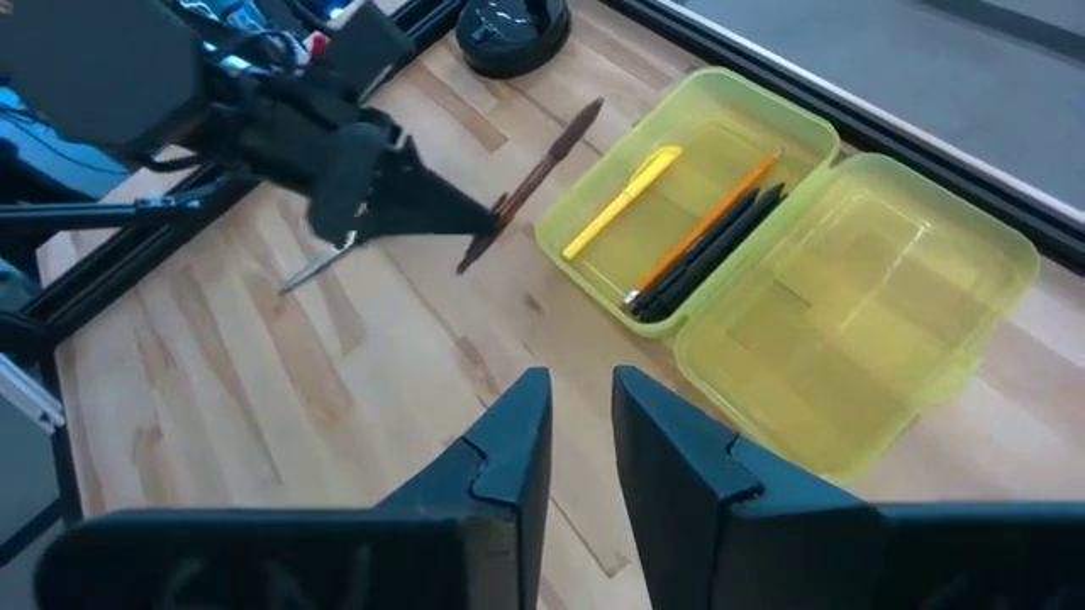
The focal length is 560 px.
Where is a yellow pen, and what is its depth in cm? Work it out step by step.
Location: (653, 166)
Edges: (564, 257), (674, 146)
Span in the image = √((674 − 564)² + (257 − 146)²) = 156 px
Real span ≈ 13.6 cm
Distance = focal length × real span / span in the image = 560 × 13.6 / 156 = 48.8 cm
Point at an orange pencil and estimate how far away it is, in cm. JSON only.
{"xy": [767, 163], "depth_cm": 44.4}
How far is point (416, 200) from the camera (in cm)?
31.8
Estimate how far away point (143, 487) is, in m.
0.504
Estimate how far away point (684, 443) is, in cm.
7.4
